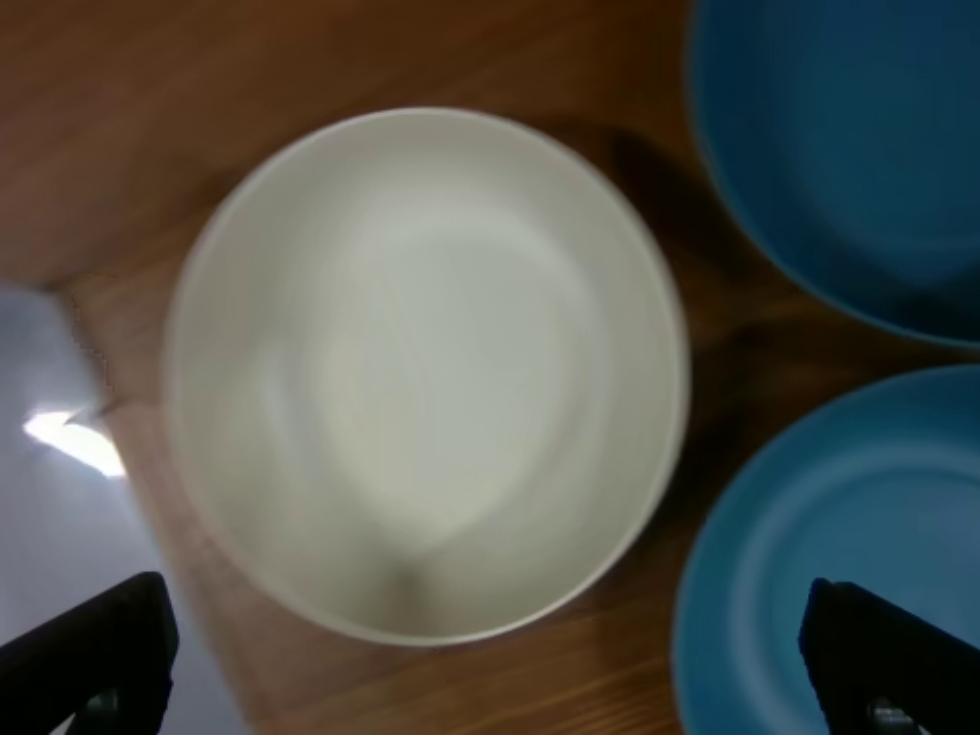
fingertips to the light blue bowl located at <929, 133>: 11 inches
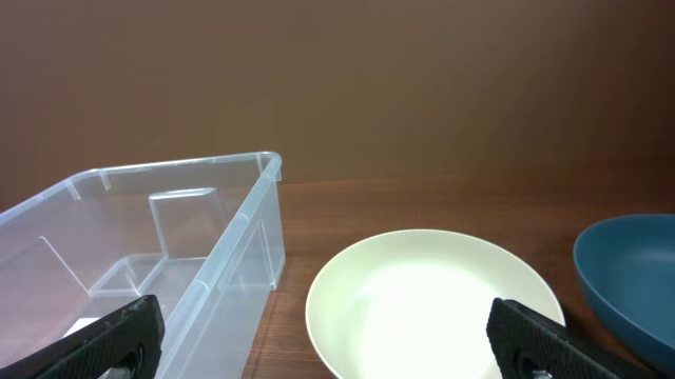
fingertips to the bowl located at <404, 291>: 11 inches
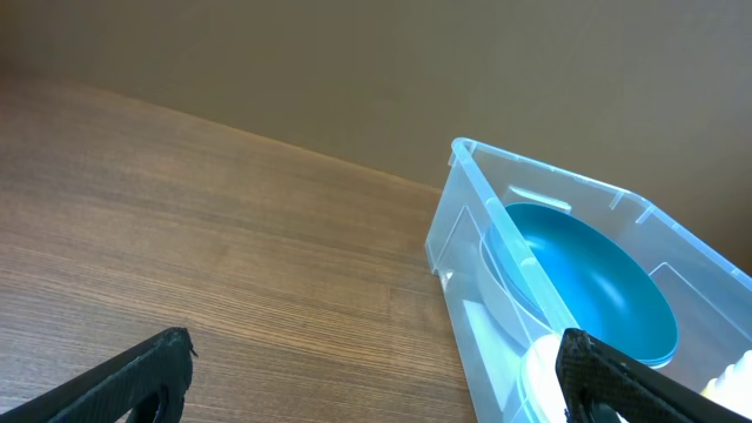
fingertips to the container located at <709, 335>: 17 inches
